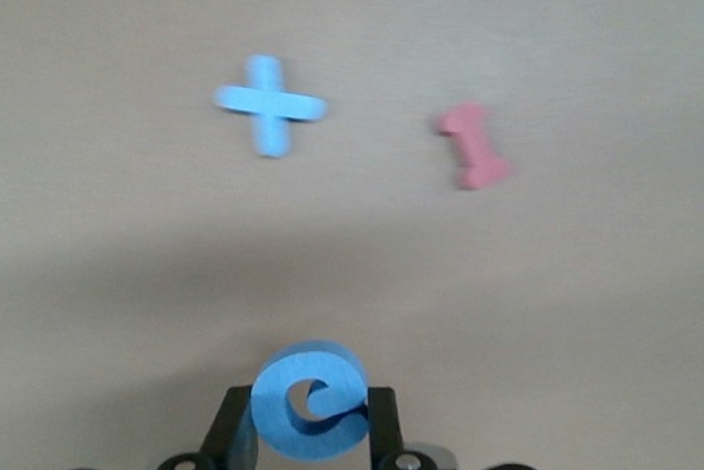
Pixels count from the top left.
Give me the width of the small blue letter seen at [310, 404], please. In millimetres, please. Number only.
31
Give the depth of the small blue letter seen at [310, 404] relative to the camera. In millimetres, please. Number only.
152
